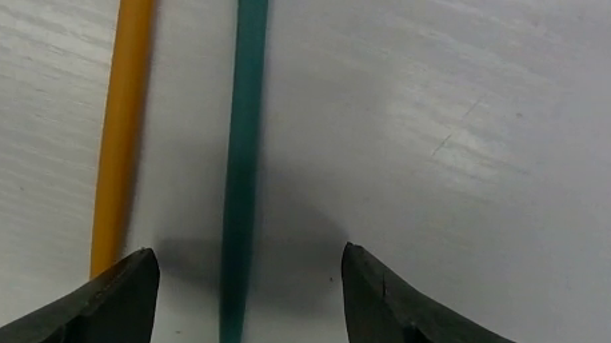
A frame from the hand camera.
How far across, left or right, is the orange utensil located at (134, 67) from the jaws, in centimeters? A rough figure will do. Answer in a sentence.
It's 3 centimeters left.
The gripper tips — how far from the teal utensil located at (248, 67), in centimeters? A rough figure will do. Answer in a sentence.
Distance is 5 centimeters.
Say the depth of the orange utensil located at (134, 67). Use centimeters. A rough figure will do. Tell me briefly.
13 centimeters or so.
